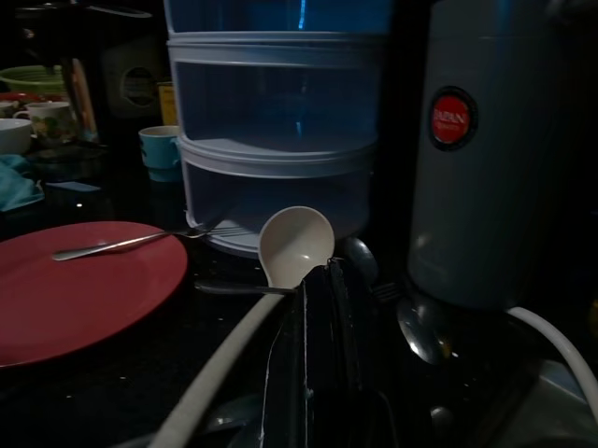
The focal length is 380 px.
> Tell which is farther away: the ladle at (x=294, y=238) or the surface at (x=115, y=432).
The ladle at (x=294, y=238).
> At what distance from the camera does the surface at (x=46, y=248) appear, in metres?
0.401 m.
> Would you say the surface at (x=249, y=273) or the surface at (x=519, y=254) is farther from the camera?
The surface at (x=249, y=273).
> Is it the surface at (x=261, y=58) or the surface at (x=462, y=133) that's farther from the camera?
The surface at (x=261, y=58).
